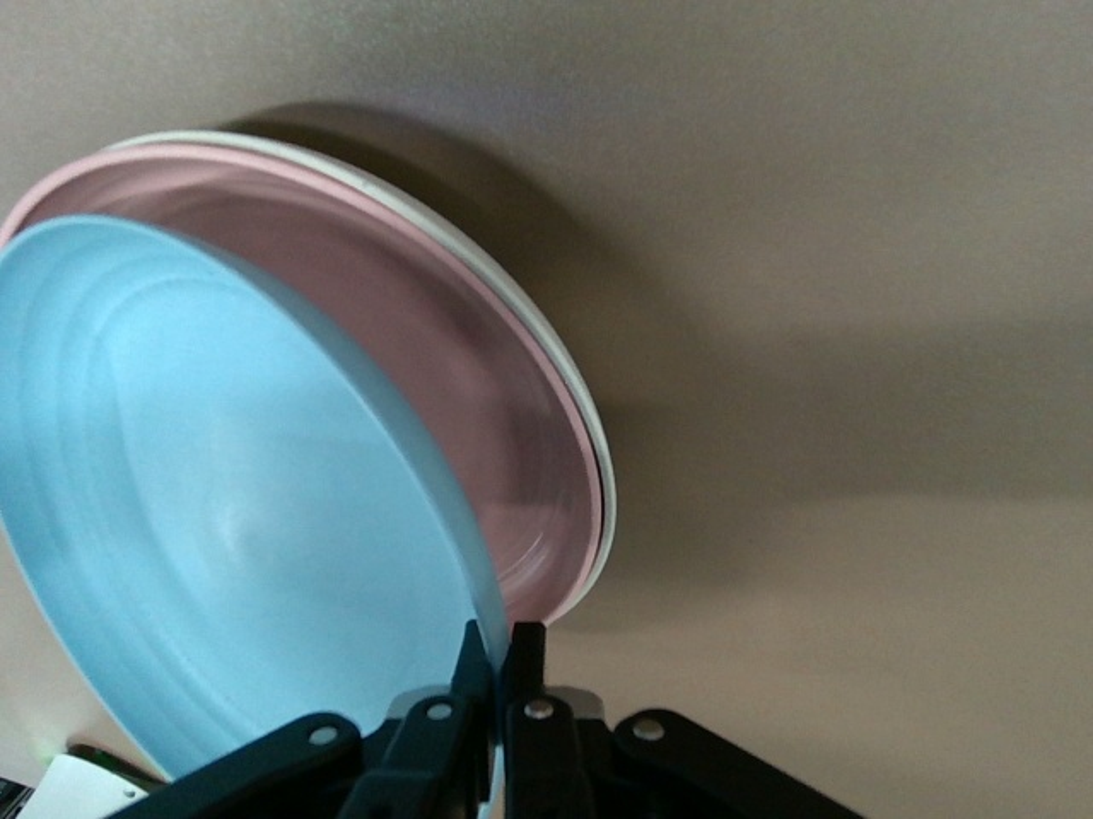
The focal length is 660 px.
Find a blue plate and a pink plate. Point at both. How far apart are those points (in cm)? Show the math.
Blue plate: pixel (222, 531), depth ~ 19.4 cm
Pink plate: pixel (463, 394), depth ~ 17.7 cm
Offset in the image plane ~ 8.4 cm
Depth offset = 19.4 - 17.7 = 1.7 cm
Distance = sqrt(offset in the image plane**2 + depth offset**2) = sqrt(8.4**2 + 1.7**2) = 8.6 cm
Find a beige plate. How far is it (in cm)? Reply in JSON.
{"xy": [584, 400], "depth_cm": 15.1}
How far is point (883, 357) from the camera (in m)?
0.163
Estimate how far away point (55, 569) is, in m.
0.200
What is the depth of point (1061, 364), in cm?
15.1
